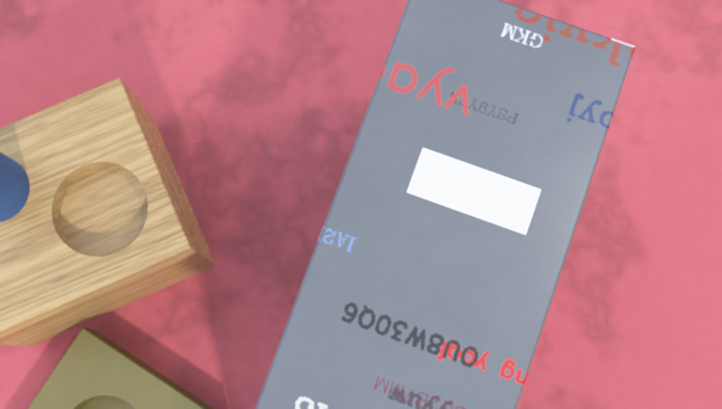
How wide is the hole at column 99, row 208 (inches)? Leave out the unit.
1.5
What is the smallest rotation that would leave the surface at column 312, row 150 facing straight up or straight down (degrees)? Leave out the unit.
0
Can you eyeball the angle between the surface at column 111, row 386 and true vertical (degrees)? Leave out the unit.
90
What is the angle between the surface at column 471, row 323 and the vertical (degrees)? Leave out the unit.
90
